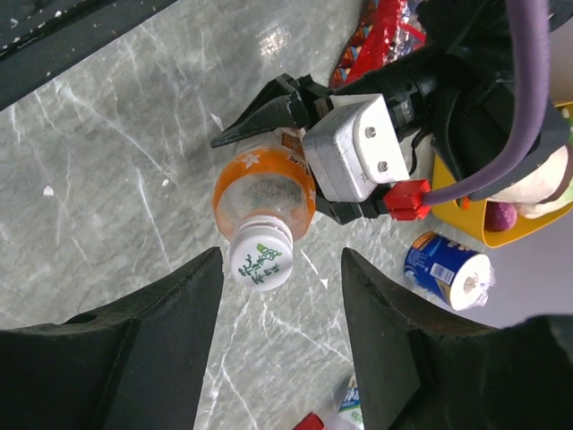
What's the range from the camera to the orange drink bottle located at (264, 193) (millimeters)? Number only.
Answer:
192
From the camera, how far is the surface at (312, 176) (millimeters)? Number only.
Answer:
214
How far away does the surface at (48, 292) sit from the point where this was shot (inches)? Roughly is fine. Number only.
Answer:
14
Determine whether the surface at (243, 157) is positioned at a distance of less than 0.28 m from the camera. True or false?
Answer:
true
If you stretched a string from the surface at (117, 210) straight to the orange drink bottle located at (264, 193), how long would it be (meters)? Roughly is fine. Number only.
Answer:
0.24
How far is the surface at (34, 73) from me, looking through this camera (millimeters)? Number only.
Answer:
298
